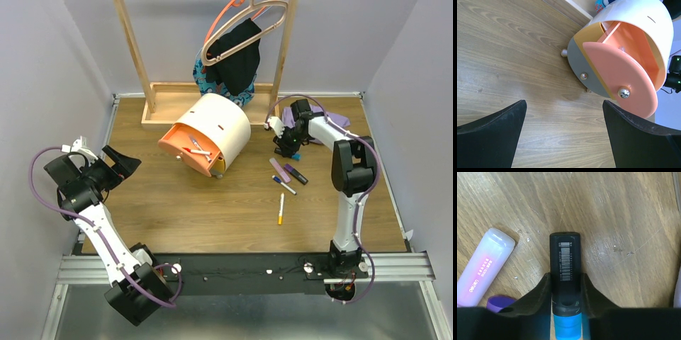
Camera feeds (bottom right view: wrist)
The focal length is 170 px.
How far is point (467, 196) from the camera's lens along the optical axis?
0.13m

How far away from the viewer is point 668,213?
0.437 feet

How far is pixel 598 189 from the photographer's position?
126mm

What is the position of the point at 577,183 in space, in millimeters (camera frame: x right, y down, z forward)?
(6, -54, 124)

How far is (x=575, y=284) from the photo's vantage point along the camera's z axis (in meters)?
0.13

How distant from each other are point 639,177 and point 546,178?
68 mm

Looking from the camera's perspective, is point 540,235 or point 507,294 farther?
point 507,294

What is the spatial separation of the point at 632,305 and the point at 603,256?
64 millimetres

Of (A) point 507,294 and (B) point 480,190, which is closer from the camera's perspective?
(B) point 480,190

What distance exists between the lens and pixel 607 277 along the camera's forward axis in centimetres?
15.5

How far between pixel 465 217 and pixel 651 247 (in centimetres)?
15.5

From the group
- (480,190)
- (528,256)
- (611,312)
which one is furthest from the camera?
(528,256)

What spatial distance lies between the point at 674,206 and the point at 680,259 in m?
0.05

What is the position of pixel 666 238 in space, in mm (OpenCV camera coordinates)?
(84, -15, 142)

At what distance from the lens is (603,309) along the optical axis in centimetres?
7.3

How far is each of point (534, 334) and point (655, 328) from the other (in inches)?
2.18

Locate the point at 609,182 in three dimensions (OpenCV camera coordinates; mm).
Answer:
(30, -55, 124)

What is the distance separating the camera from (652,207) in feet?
0.43

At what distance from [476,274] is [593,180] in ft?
0.38

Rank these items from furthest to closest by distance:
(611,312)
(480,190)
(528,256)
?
1. (528,256)
2. (480,190)
3. (611,312)

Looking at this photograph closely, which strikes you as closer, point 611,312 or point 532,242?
point 611,312

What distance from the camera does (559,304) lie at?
13.3 cm

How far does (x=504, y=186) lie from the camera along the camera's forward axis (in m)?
0.12
